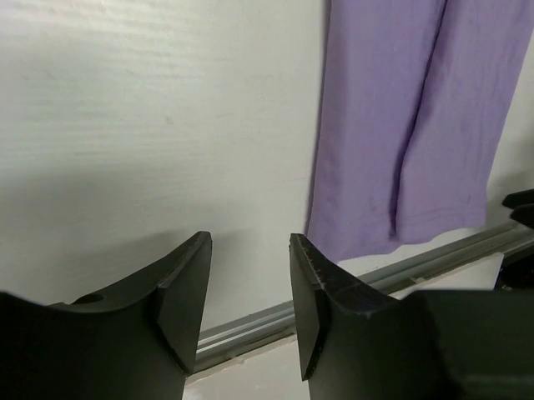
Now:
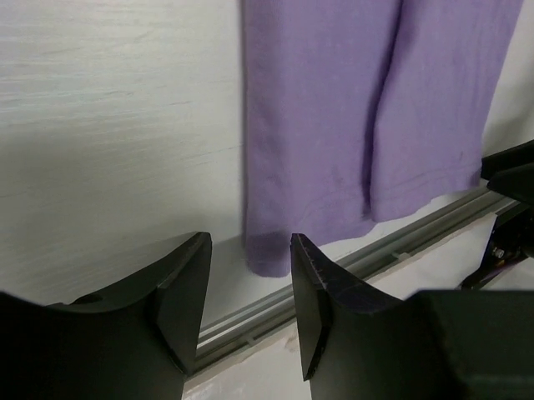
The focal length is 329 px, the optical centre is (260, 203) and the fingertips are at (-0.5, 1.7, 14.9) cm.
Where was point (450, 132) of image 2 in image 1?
[459, 181]
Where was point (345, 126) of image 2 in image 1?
[380, 169]
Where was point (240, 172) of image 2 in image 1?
[308, 195]
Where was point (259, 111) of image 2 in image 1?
[325, 154]
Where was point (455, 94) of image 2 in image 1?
[463, 152]
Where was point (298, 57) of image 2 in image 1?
[353, 119]
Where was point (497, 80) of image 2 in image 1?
[498, 143]
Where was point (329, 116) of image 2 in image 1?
[369, 161]
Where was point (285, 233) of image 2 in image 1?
[332, 243]
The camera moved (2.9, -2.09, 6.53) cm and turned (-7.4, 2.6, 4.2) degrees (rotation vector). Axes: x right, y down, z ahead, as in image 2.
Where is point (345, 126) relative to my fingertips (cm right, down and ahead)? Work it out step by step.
In image 1: (380, 169)
Lens distortion: small
Corrected for the turn = (380, 169) rotated by (7.4, -2.6, -4.2) degrees = (362, 118)
Disparity in x = 362 - 345 = 17 px
Pixels from centre = 362 - 260 = 102 px
Depth = (focal length * move right - pixels from centre * move ahead) / disparity = (329 * 2.9 - 102 * 6.53) / 17 = (954.1 - 666.06) / 17 = 288.04 / 17 = 16.9 cm
Right of the camera = (x - centre x) * depth / focal length = (345 - 260) * 16.9 / 329 = 4.4 cm
Down from the camera = (y - centre y) * depth / focal length = (126 - 203) * 16.9 / 329 = -4.0 cm
From the fingertips = (right, down, depth) - fingertips = (4.4, -4.0, 16.9) - (-0.5, 1.7, 14.9) = (4.9, -5.7, 2.0) cm
Would the fingertips close on that exact spot? no
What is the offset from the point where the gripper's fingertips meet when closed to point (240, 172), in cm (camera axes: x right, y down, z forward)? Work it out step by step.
In image 1: (308, 195)
Lens distortion: small
Corrected for the turn = (308, 195) rotated by (7.4, -2.6, -4.2) degrees = (291, 149)
Disparity in x = 291 - 240 = 51 px
Pixels from centre = 291 - 260 = 31 px
Depth = (focal length * move right - pixels from centre * move ahead) / disparity = (329 * 2.9 - 31 * 6.53) / 51 = (954.1 - 202.43) / 51 = 751.67 / 51 = 14.7 cm
Right of the camera = (x - centre x) * depth / focal length = (240 - 260) * 14.7 / 329 = -0.9 cm
Down from the camera = (y - centre y) * depth / focal length = (172 - 203) * 14.7 / 329 = -1.4 cm
From the fingertips = (right, down, depth) - fingertips = (-0.9, -1.4, 14.7) - (-0.5, 1.7, 14.9) = (-0.4, -3.1, -0.2) cm
Would the fingertips close on that exact spot? no
